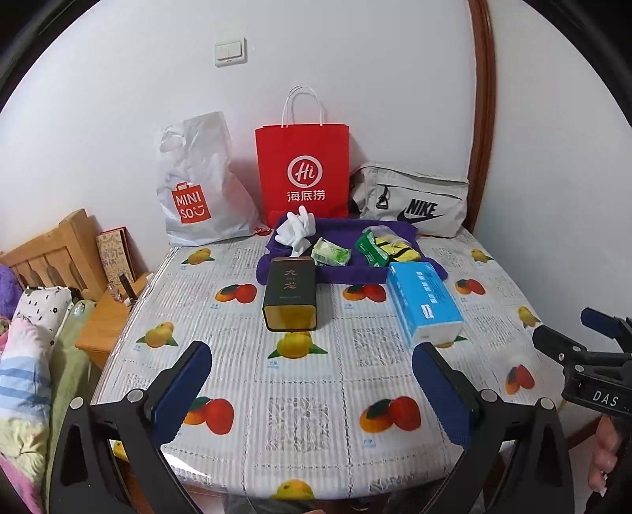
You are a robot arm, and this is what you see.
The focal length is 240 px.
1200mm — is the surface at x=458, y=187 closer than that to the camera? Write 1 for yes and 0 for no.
1
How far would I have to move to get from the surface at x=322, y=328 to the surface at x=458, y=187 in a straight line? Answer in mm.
around 561mm
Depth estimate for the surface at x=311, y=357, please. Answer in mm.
around 341mm
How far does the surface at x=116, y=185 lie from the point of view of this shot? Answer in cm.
around 59.1cm
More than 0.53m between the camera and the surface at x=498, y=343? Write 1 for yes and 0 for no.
0
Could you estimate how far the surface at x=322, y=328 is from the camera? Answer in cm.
around 38.6cm
